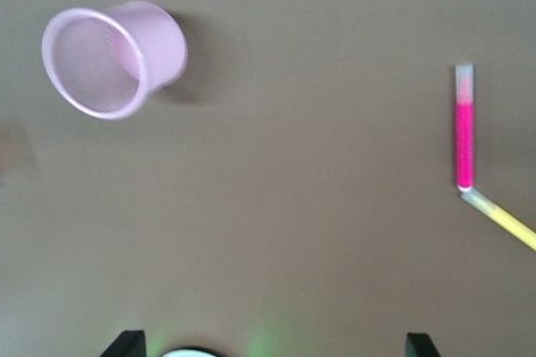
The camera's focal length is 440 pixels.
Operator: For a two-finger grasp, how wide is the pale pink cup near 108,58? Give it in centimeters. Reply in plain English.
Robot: The span of the pale pink cup near 108,58 from edge to edge is 8.8 cm.
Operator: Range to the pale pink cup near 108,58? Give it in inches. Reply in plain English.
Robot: The camera is separated from the pale pink cup near 108,58 by 17.5 in.
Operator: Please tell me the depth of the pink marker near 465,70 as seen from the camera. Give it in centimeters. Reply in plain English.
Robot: Measured from the camera, the pink marker near 465,70 is 40.8 cm away.
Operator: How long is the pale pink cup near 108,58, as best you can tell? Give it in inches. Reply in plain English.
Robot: At full length, the pale pink cup near 108,58 measures close to 4.9 in.
